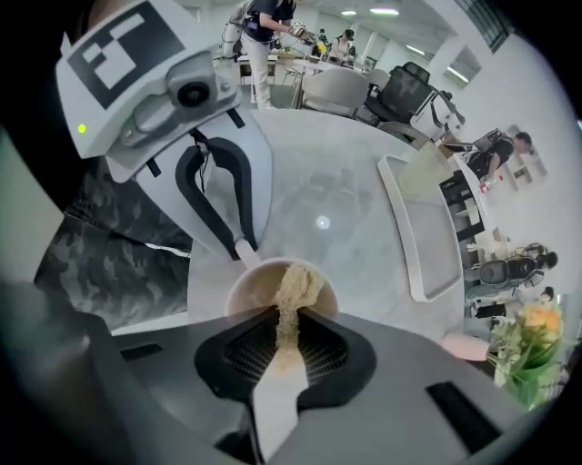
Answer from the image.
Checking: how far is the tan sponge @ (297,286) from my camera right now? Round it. 11 cm
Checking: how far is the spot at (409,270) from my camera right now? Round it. 20 cm
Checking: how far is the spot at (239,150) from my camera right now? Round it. 8 cm
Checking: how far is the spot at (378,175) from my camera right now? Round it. 26 cm
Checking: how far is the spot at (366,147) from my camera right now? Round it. 28 cm
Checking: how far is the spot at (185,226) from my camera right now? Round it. 8 cm
